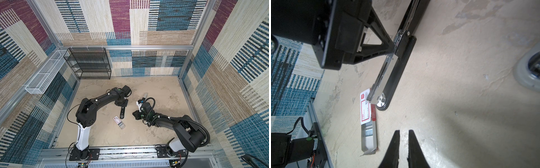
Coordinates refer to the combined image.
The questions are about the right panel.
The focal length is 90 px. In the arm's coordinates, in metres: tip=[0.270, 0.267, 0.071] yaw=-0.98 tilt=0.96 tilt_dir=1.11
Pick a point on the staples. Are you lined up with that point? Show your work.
Staples: pixel (369, 132)
Spot straight below the gripper: (425, 130)
Offset right in the image ≈ -0.119 m
Offset up in the image ≈ -0.010 m
Image right, in the arm's axes = (cos(yaw), sin(yaw)) = (cos(-0.98), sin(-0.98)) = (0.557, -0.830)
Image up, in the arm's axes = (-sin(yaw), cos(yaw)) = (0.830, 0.557)
Move = offset right × image right + offset up × image up = -0.119 × (0.557, -0.830) + (-0.010) × (0.830, 0.557) = (-0.075, 0.093) m
Target = tip + move = (0.270, 0.267) + (-0.075, 0.093) = (0.195, 0.360) m
Distance to move = √((-0.075)² + 0.093²) = 0.119 m
Lined up (within 0.02 m)? 0.119 ≥ 0.02, so no
